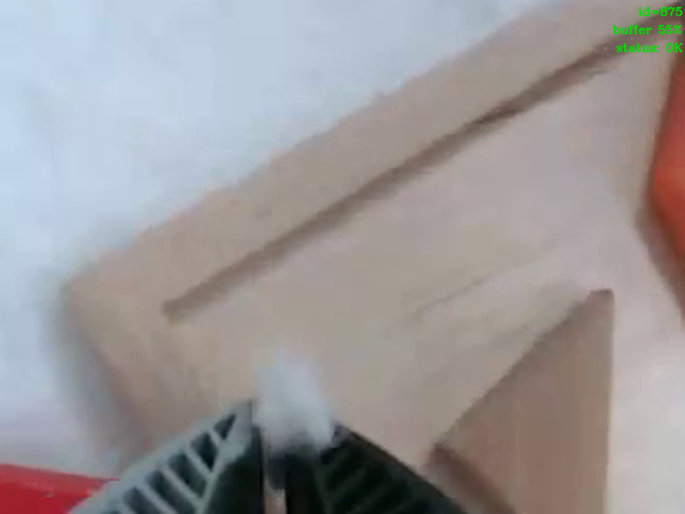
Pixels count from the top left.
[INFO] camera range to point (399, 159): 14.6 cm.
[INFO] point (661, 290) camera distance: 15.5 cm.
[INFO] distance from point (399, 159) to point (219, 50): 3.2 cm.
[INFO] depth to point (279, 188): 14.2 cm.
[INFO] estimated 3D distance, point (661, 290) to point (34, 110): 10.3 cm.
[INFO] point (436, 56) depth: 15.0 cm.
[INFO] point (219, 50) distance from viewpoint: 14.3 cm.
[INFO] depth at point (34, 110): 13.6 cm.
